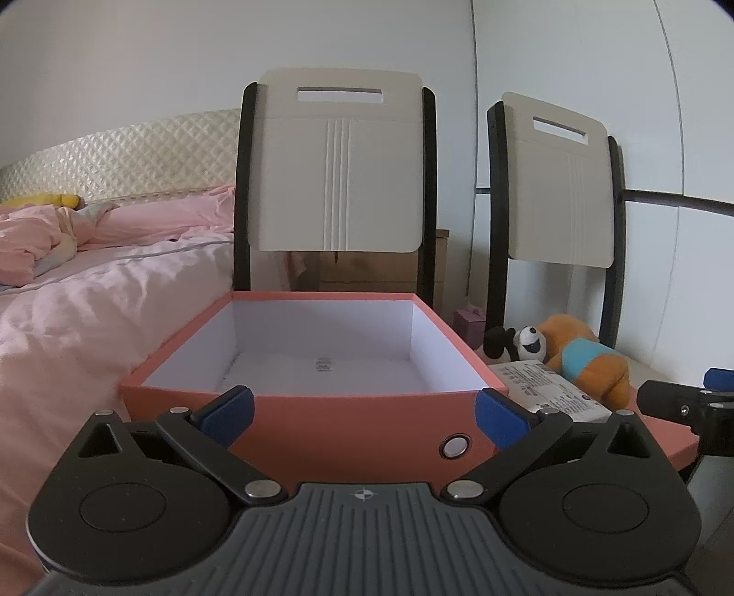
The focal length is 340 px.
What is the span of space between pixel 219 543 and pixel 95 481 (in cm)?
3.4

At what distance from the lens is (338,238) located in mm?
555

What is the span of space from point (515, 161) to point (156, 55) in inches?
64.67

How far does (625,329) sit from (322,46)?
1.526 metres

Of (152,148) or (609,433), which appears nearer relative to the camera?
(609,433)

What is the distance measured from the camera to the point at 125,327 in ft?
0.855

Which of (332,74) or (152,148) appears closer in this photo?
(332,74)

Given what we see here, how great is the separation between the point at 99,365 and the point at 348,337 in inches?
15.59

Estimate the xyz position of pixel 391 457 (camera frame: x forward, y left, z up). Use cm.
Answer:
(24.0, -2.0, -11.3)

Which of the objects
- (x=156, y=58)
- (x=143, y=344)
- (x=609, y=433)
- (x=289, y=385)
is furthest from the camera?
(x=156, y=58)

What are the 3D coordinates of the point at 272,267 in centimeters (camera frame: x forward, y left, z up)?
(86.9, 23.6, 10.4)

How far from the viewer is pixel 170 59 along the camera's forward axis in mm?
1083

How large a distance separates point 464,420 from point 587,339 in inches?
10.56

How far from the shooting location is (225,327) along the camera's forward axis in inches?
19.34

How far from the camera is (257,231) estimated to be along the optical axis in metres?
0.539

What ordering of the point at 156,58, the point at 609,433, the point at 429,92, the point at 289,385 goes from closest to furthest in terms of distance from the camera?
the point at 609,433 → the point at 289,385 → the point at 429,92 → the point at 156,58

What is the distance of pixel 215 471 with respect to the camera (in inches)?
2.55

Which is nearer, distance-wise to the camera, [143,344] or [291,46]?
[143,344]

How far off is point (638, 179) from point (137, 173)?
1.668m

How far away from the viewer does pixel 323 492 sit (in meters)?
0.059

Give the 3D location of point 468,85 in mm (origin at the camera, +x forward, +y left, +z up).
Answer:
(1284, -480, 1021)

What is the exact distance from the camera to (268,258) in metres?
0.830

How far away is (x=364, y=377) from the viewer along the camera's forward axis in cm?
50.7
